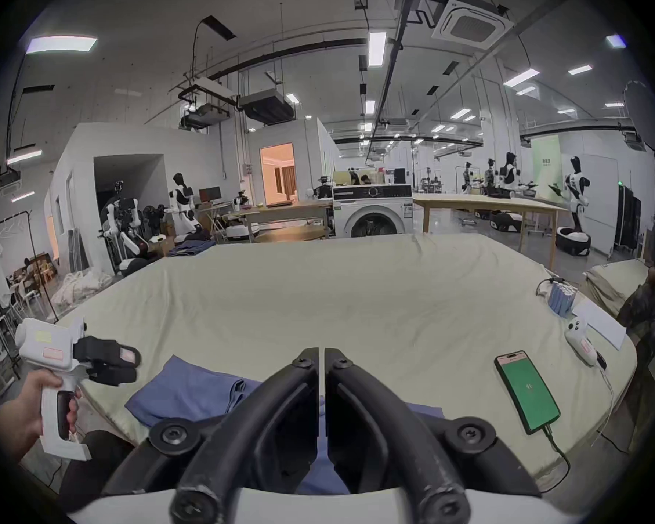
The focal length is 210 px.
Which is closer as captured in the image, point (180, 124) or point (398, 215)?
point (398, 215)

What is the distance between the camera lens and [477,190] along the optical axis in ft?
16.520

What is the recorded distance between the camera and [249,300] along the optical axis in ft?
1.845

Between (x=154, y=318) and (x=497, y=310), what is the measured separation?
919mm

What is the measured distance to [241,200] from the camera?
366.1cm

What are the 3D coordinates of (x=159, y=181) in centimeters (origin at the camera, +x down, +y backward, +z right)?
(-190.7, -367.0, -400.9)

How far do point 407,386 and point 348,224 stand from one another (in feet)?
4.346

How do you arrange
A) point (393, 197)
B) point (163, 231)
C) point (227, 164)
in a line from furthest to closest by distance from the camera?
point (227, 164), point (163, 231), point (393, 197)

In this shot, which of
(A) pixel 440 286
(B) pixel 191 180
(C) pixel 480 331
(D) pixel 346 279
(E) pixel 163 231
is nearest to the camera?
(C) pixel 480 331

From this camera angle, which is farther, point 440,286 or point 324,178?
point 324,178

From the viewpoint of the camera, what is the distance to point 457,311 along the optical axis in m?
0.427

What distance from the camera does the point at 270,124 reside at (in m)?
5.399

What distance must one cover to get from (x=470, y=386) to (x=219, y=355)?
45.6cm

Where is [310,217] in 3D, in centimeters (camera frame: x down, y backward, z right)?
(-37.4, -171.5, -13.9)

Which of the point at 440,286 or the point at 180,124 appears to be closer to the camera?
the point at 440,286

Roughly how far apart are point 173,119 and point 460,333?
687.7cm

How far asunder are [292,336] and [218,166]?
6603 millimetres

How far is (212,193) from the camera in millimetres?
4895

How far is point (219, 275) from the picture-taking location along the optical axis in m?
0.743

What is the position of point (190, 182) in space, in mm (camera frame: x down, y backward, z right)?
(-2057, -4410, -3541)

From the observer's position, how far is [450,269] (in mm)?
632

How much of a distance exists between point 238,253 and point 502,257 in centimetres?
123.2

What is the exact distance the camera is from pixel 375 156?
6922mm
